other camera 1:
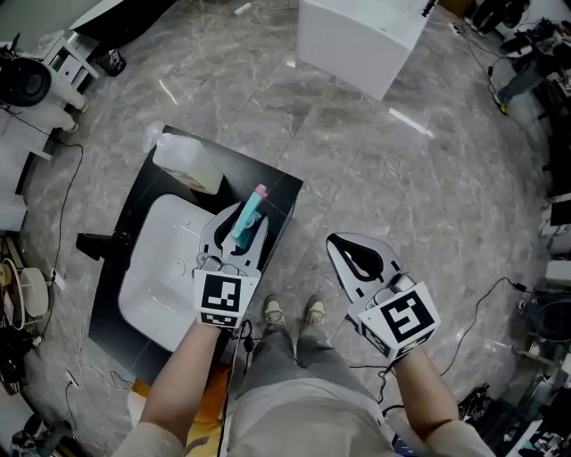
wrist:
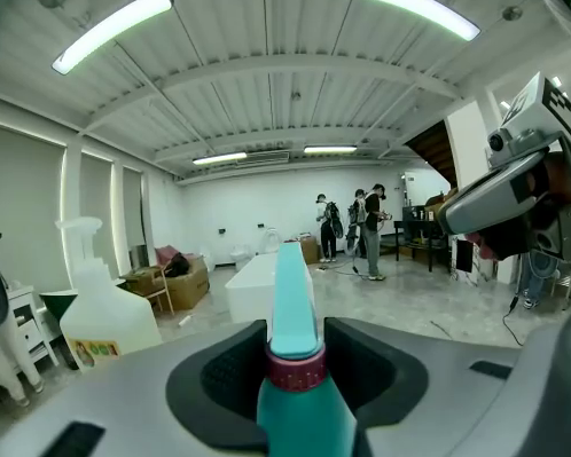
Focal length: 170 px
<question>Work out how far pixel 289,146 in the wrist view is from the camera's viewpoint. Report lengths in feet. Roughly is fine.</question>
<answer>12 feet</answer>
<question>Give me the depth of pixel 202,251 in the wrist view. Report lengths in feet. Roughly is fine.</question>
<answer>13 feet</answer>
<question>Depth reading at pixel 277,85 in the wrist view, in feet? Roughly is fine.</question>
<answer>6 feet</answer>
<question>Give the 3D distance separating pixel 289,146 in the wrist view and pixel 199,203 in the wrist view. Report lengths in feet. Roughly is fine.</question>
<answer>9 feet</answer>
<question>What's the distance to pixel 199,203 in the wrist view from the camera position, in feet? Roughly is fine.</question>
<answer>14 feet</answer>
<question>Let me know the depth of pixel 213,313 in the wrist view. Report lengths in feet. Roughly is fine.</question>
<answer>6 feet</answer>
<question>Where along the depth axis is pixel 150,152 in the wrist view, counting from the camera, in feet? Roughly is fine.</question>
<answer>9 feet</answer>
